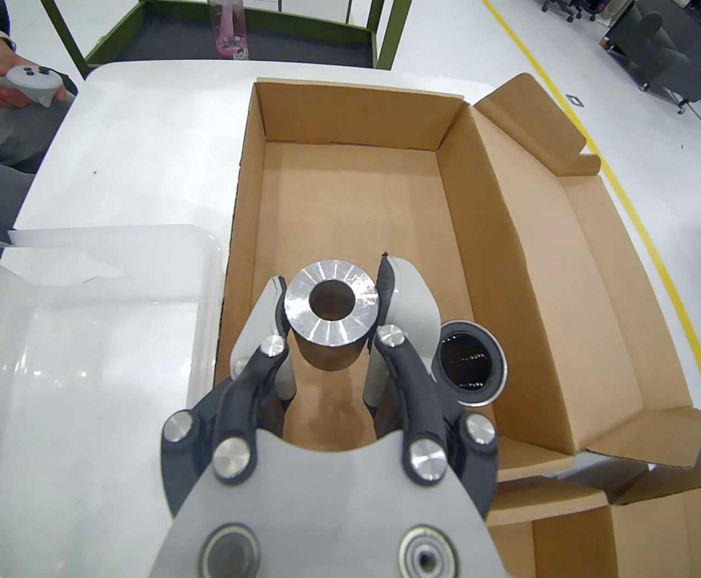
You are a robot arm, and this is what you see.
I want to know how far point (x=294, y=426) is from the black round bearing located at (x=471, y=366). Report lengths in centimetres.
Somewhere around 13.5 centimetres.
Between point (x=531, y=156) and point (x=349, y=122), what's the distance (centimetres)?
Straight line: 22.9 centimetres.
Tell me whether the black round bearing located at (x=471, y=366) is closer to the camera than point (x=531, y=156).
Yes
